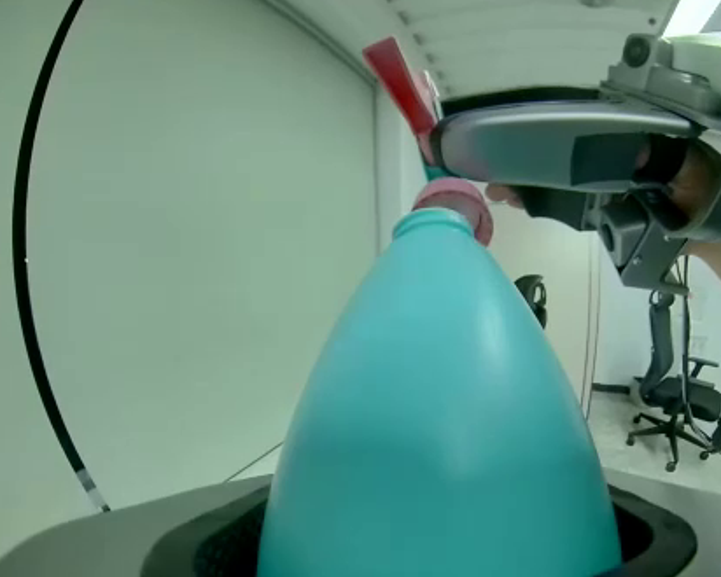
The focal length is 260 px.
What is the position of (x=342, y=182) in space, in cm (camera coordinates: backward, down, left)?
(-164.3, -64.6, 12.5)

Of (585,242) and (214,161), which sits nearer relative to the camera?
(214,161)

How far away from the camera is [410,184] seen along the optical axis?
1939mm

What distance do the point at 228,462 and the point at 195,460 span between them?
6.23 inches

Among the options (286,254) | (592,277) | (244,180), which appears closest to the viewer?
(244,180)

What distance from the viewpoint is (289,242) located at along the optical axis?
4.365ft

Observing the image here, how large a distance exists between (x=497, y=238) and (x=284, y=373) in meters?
1.900

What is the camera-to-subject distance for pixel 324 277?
1532 mm

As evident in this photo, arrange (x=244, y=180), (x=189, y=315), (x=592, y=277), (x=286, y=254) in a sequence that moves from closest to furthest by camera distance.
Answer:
(x=189, y=315) → (x=244, y=180) → (x=286, y=254) → (x=592, y=277)

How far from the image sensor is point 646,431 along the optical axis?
101.2 centimetres

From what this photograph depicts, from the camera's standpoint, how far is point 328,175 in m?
1.541

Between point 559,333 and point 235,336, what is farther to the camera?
point 559,333

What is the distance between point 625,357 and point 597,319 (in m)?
0.842

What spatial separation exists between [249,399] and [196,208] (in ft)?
2.594

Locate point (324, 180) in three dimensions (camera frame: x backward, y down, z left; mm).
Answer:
(-1521, -606, 213)

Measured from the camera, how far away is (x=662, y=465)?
745 millimetres

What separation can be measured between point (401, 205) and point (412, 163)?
401 millimetres

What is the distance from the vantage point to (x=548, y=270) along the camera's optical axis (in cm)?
177.6

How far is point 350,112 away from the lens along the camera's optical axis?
1673 mm

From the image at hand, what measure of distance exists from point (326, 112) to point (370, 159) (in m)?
0.482

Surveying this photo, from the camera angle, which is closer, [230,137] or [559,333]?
[230,137]

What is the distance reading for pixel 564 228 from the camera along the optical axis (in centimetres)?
174.4

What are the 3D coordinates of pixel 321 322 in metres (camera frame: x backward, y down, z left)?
(-1.503, 0.186, 0.223)
